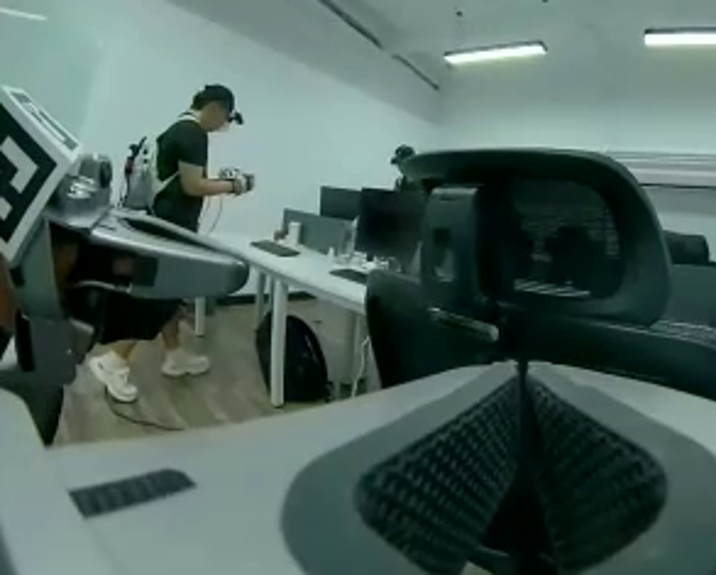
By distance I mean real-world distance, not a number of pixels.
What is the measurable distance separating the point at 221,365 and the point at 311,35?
11.699 feet

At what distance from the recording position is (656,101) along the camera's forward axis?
2823mm

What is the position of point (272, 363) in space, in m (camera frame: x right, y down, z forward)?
(-0.461, 0.405, 2.170)

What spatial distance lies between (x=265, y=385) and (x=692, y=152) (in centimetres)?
444.7

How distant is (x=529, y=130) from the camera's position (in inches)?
163.12

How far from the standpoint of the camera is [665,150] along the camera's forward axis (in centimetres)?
287.0

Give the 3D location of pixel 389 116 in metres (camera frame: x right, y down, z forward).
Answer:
(0.321, -2.321, 4.840)

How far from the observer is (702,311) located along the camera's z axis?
1.028 metres

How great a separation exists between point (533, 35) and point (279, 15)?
2954 mm

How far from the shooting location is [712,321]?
1.004 m

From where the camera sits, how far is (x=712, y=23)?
5.905 ft

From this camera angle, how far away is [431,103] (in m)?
5.253

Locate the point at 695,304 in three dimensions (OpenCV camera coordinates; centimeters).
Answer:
(124.3, 15.6, 104.8)

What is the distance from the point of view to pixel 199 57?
10.803ft

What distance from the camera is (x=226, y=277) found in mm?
275

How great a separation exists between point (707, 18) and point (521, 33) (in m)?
2.138

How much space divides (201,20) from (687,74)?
5290mm

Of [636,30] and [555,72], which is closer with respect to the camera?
[636,30]

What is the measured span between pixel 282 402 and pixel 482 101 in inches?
178.75
